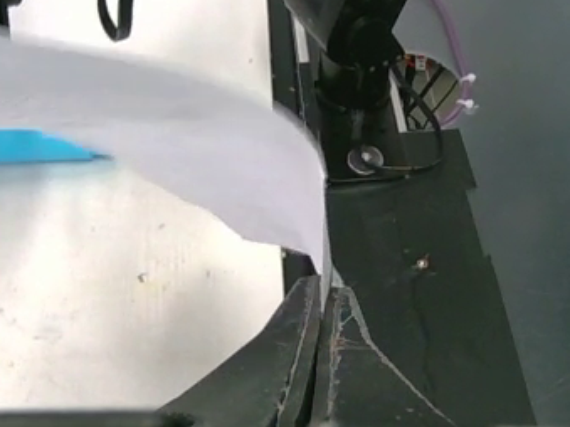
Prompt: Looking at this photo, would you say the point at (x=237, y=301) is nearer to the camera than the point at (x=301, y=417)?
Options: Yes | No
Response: No

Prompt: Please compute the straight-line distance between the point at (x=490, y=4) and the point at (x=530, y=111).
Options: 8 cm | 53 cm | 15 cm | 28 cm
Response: 15 cm

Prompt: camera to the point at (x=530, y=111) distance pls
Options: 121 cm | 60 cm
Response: 60 cm

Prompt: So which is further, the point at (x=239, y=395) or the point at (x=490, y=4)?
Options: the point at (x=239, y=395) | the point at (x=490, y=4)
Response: the point at (x=490, y=4)

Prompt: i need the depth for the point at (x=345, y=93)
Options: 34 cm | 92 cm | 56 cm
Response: 56 cm

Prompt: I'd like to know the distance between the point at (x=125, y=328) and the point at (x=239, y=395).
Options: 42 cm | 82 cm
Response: 42 cm

